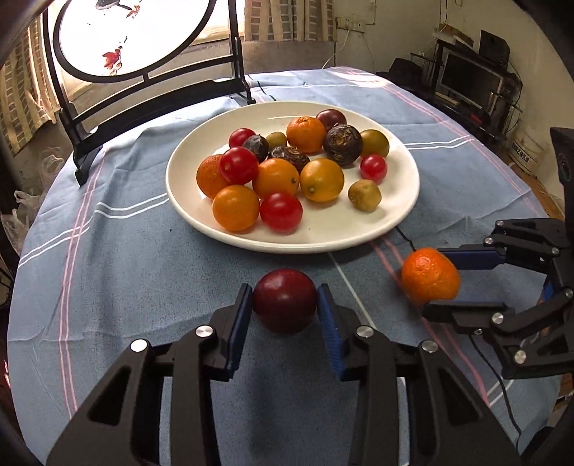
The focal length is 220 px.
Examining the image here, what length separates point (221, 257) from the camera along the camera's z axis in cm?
16.5

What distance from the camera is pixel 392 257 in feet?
0.540

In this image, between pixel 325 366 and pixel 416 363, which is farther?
pixel 325 366

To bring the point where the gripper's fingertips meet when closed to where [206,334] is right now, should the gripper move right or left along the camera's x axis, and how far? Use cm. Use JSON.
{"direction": "left", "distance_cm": 2.9}

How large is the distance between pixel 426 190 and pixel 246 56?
1.056 metres

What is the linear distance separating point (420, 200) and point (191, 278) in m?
0.230

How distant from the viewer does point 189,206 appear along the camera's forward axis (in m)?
0.167

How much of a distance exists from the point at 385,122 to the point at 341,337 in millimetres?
380

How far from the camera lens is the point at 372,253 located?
0.167 m

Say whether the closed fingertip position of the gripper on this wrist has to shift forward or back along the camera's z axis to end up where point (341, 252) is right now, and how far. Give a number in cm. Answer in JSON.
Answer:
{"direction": "forward", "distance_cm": 3.9}

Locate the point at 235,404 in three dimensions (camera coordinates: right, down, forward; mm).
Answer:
(-29, 101, 101)

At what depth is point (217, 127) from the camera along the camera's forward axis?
250 millimetres

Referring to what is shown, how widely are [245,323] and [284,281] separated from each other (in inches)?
1.20

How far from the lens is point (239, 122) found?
26.5 cm

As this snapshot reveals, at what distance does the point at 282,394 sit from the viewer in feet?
0.349

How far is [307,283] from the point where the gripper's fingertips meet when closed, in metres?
0.021

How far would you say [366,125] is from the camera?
0.248 meters

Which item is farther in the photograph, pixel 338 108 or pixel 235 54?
pixel 235 54

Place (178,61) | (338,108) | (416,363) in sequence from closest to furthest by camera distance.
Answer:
1. (416,363)
2. (338,108)
3. (178,61)

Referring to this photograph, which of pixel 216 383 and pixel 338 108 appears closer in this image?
pixel 216 383

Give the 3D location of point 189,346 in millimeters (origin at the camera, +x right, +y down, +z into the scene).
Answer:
(-34, 40, 67)

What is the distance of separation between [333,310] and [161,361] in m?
0.076

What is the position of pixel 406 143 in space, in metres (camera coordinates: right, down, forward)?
(0.187, -0.140, 0.278)

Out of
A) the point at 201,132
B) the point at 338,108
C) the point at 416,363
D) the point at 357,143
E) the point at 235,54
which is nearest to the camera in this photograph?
the point at 416,363

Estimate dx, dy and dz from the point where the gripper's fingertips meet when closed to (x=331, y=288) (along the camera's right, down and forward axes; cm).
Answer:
(3.4, 0.2, 2.0)

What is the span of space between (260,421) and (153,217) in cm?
20.1

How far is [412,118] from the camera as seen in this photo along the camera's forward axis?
0.341m
